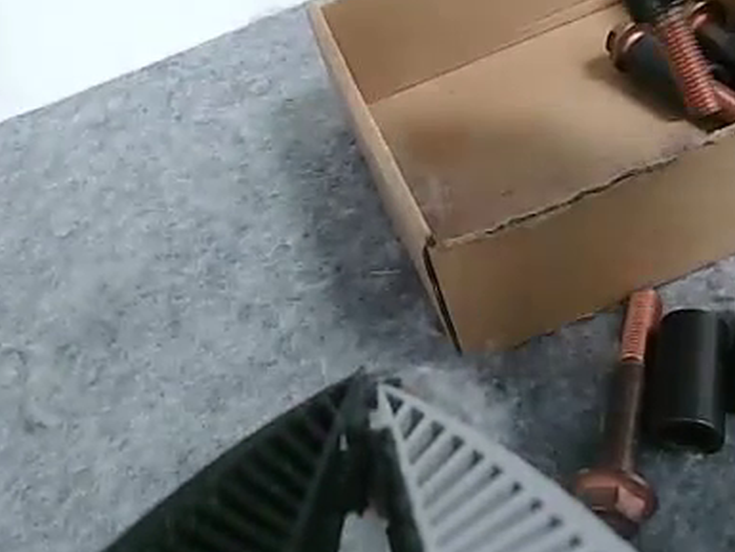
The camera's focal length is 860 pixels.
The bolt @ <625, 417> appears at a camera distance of 213 mm.
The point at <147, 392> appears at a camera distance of 284 mm.
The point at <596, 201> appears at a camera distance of 215 mm.
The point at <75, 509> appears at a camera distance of 260 mm.
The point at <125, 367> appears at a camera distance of 295 mm.
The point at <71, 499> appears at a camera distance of 263 mm.
